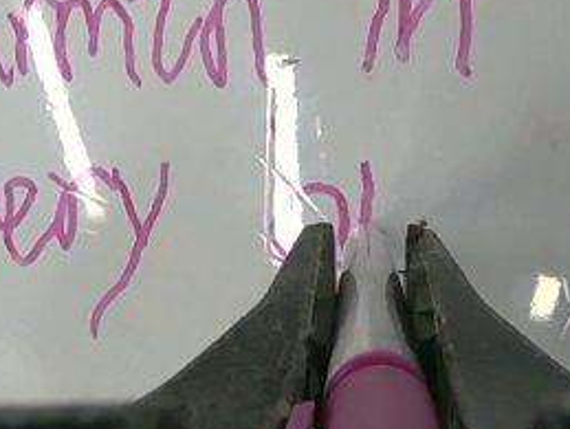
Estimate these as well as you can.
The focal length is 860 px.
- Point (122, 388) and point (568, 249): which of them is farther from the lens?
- point (122, 388)
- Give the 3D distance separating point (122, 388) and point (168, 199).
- 5.9 cm
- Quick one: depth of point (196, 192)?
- 22.9 cm
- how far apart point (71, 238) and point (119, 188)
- 2.3 cm
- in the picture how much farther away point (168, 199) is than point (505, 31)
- 4.6 cm
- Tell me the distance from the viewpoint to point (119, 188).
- 23.9 cm
